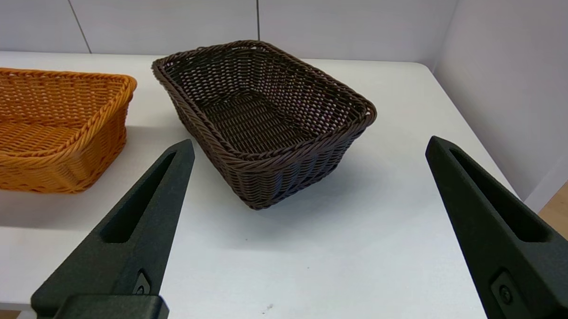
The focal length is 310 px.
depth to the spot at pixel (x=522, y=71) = 0.40 metres
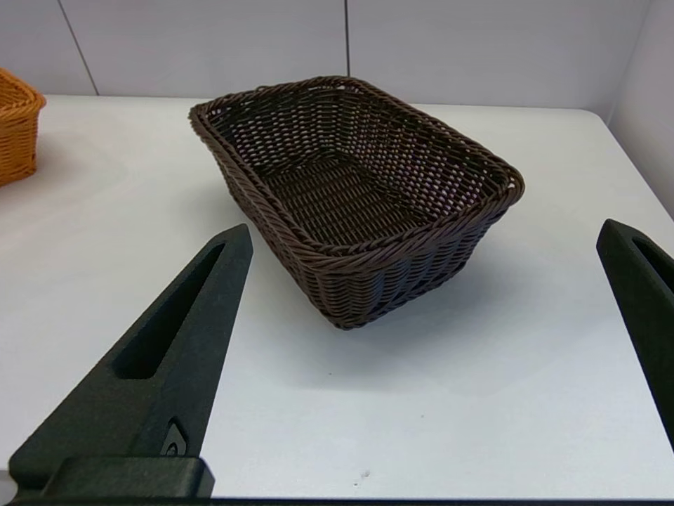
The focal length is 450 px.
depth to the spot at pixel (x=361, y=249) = 0.28 metres
